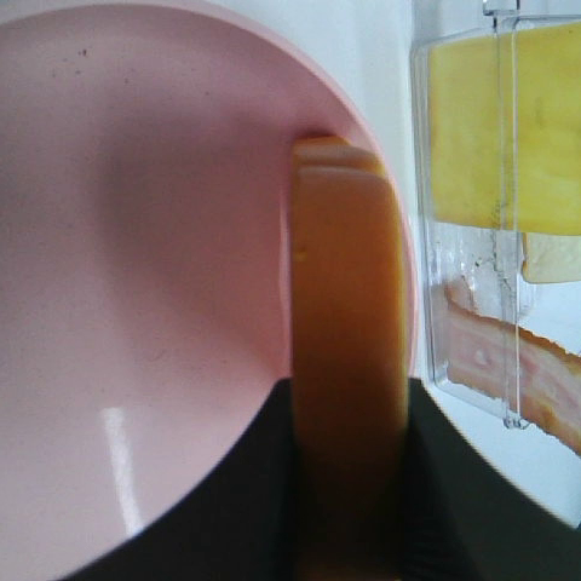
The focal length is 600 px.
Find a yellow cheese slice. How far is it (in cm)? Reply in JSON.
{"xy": [565, 182], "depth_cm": 23.6}
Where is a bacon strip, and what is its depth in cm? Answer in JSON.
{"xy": [565, 393], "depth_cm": 25.4}
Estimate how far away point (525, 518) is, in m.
0.071
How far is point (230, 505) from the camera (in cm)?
7.5
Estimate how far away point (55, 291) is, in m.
0.159
